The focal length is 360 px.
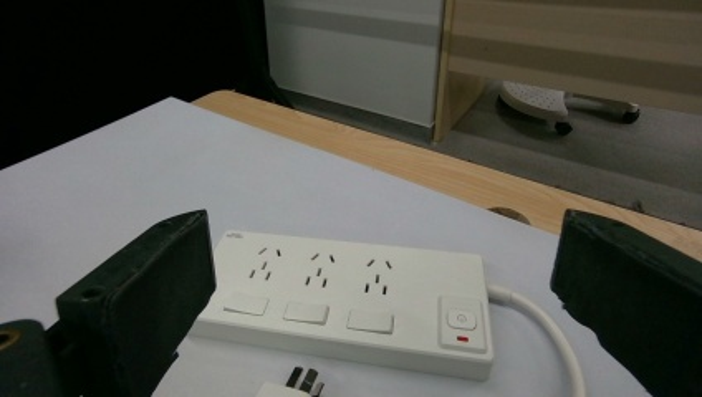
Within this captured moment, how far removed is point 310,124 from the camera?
54.5 cm

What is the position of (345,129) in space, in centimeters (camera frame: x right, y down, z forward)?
(-0.8, -10.0, 52.8)

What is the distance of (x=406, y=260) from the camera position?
0.900ft

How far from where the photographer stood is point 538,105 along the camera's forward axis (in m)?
1.62

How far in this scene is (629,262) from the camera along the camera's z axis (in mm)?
72

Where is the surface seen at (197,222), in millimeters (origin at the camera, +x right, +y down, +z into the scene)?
(-35, 6, 82)

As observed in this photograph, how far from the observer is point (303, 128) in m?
0.54

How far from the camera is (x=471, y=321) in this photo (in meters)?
0.23

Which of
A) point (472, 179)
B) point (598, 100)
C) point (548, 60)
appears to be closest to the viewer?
point (472, 179)

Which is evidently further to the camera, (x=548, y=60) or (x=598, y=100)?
(x=598, y=100)

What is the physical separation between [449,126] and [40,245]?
1576mm

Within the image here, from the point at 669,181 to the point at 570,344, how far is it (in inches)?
59.58

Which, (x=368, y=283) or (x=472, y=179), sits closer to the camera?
(x=368, y=283)

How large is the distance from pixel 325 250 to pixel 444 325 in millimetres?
106

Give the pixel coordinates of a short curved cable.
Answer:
[545, 320]

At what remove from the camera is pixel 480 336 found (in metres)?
0.22

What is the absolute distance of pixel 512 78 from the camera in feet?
4.26

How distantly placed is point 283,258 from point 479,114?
5.688 ft
